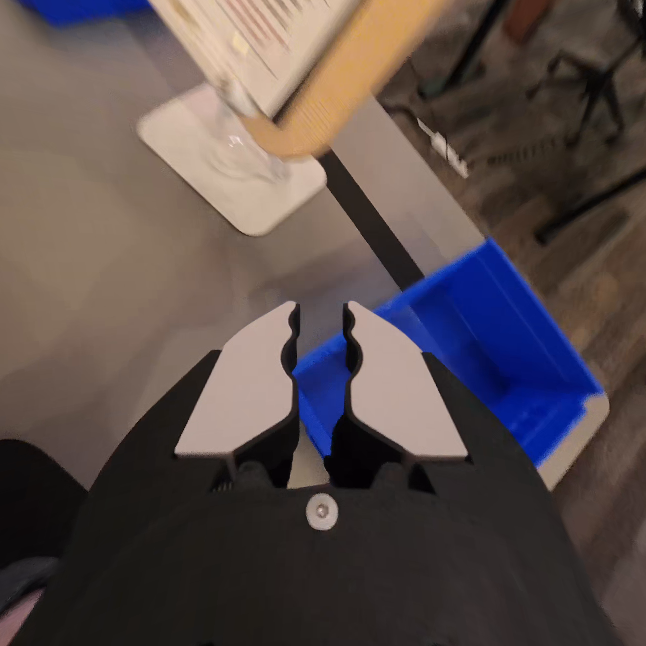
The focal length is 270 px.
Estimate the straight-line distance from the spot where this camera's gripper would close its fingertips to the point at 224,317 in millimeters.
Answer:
228

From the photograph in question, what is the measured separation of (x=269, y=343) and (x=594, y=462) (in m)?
1.80

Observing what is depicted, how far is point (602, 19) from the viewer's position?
2.16 m

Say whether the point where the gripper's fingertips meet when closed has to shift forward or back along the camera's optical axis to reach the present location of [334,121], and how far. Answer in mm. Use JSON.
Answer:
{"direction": "forward", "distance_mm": 51}

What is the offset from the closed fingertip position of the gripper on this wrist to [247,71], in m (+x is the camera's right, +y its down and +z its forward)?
(-0.056, -0.181, 0.060)

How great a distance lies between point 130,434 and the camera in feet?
0.22

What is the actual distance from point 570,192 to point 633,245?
0.50 metres

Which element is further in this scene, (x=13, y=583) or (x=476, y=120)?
(x=476, y=120)

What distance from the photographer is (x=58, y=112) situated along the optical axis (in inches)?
13.88

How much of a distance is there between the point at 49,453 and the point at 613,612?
6.379 ft

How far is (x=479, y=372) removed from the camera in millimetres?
389

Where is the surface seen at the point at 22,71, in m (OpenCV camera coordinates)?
(-0.394, -0.330, 0.356)

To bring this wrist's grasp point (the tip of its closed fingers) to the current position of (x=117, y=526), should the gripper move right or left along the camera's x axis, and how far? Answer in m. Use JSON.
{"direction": "left", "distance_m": 0.038}

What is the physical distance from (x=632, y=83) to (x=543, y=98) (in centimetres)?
98.1

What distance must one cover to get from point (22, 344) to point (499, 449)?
0.42m

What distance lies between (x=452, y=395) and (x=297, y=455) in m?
0.28

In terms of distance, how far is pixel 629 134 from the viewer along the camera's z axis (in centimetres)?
188.5

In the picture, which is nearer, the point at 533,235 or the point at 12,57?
the point at 12,57

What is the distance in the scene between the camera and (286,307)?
0.12 m

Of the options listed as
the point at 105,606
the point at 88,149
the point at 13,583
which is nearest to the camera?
the point at 105,606

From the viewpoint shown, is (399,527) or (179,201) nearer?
(399,527)

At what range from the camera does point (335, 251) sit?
38.9cm

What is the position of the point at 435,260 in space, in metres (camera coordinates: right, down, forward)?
(0.174, -0.097, 0.421)

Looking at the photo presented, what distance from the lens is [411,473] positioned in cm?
6.3

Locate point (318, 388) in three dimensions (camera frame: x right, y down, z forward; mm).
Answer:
(-6, 81, 337)

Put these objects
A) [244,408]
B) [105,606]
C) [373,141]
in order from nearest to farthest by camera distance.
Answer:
[105,606] < [244,408] < [373,141]

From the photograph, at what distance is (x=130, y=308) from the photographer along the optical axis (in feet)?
1.04
